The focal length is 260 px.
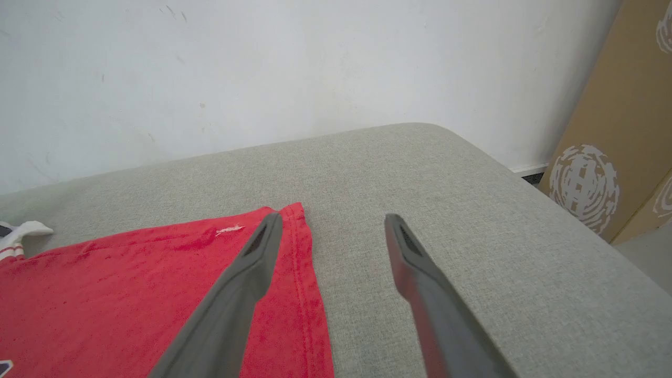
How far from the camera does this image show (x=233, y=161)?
0.386 meters

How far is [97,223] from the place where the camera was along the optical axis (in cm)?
28.6

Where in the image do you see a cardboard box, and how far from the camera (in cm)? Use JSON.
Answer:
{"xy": [620, 132], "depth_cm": 52.8}

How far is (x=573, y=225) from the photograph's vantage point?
9.67 inches

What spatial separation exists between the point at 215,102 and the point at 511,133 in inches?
28.81

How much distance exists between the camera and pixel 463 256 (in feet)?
0.729

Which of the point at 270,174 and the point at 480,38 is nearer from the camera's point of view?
the point at 270,174

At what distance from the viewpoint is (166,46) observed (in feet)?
1.436

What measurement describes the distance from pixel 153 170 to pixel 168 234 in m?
0.193

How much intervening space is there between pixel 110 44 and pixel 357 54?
0.433 m

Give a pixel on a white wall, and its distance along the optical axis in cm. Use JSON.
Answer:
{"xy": [315, 63], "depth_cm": 50.0}

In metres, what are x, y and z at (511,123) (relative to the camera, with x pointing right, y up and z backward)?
(0.461, 0.169, -0.665)

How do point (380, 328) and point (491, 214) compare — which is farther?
point (491, 214)

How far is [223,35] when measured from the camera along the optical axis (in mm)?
444

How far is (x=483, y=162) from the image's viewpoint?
1.141 ft

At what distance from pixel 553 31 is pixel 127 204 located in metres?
0.848

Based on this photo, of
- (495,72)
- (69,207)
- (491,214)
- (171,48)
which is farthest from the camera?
(495,72)

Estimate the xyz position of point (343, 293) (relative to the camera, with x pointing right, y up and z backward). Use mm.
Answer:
(7, -82, -200)

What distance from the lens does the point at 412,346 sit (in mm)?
173
